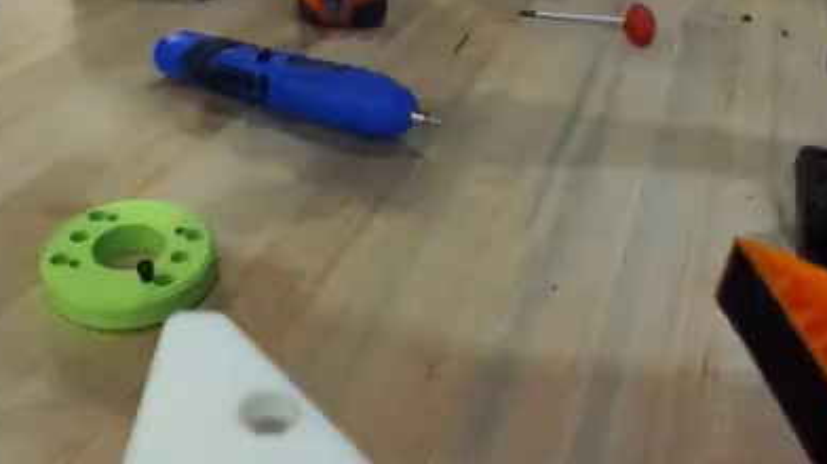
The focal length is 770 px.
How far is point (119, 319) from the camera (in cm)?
37.7
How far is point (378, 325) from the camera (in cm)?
39.9
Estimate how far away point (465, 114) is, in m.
0.583
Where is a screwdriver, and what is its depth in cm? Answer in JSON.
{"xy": [338, 95], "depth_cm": 52.2}
